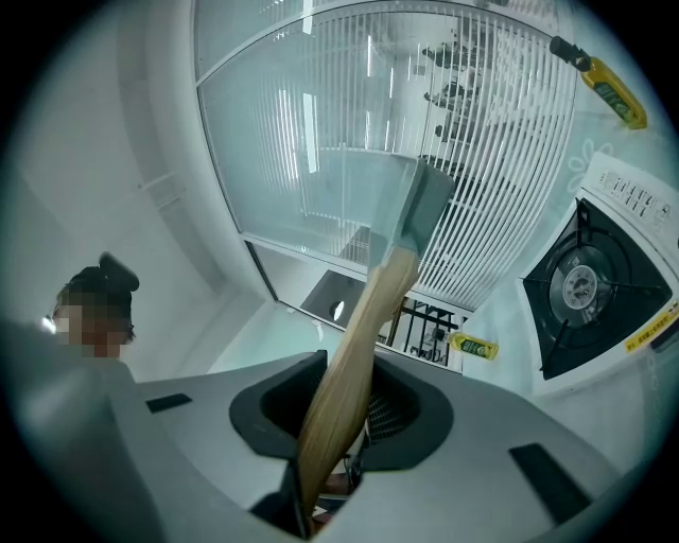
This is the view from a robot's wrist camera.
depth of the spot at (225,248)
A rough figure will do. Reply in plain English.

1.4 m or so.

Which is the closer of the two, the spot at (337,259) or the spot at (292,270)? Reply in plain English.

the spot at (337,259)

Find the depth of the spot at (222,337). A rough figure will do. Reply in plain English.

Estimated at 1.7 m.

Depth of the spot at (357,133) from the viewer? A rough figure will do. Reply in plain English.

About 0.4 m.

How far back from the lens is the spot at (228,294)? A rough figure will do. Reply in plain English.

Its depth is about 2.1 m.

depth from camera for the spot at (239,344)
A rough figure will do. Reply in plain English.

1.5 m, roughly.

